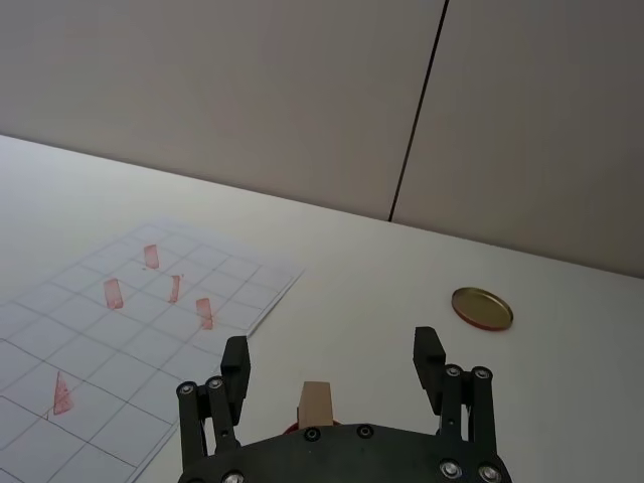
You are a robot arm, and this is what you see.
### Compute the depth of the stamp at column 316, row 406 in camera coordinates.
25.5cm

### How much distance lies between the spot at pixel column 437, row 150 and the stamp at column 316, row 406, point to point?
36.1cm

### Do you think the spot at pixel column 306, row 465 or the spot at pixel column 437, row 150 is closer to the camera?
the spot at pixel column 306, row 465

### What's the depth of the spot at pixel column 182, row 154 in this frame?
58.1cm

### Are the camera and the spot at pixel column 207, row 287 separated by more than 24cm? Reply YES or NO.
YES

